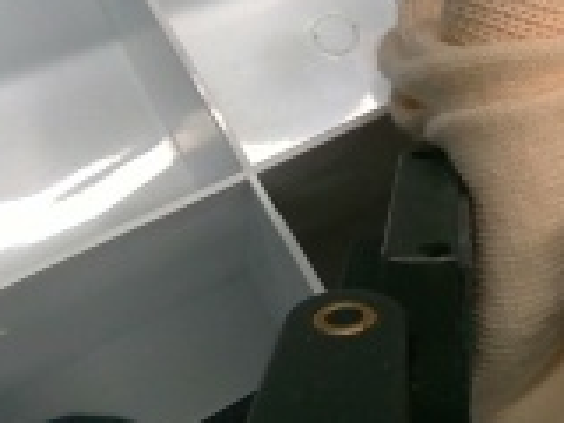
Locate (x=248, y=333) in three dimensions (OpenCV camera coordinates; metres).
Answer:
(-0.006, 0.024, 0.157)

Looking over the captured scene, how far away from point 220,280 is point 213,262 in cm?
1.5

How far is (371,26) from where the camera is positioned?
0.589 feet

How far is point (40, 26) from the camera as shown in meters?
0.17

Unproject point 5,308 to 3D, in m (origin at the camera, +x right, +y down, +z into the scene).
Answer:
(-0.035, 0.012, 0.112)

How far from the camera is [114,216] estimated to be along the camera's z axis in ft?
0.54

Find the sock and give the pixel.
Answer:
[555,135]

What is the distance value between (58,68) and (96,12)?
0.02 m

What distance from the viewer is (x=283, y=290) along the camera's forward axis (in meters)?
0.13

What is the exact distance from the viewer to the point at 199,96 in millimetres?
117

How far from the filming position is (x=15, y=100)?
6.68 inches

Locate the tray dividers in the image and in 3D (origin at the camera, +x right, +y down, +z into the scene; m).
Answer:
(241, 163), at (-0.005, -0.007, 0.111)

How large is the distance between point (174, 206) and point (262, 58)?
0.251 ft

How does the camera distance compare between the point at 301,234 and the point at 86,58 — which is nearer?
the point at 301,234

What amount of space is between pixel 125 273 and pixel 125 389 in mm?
39

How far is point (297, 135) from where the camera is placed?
170 millimetres

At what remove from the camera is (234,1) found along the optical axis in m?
0.18
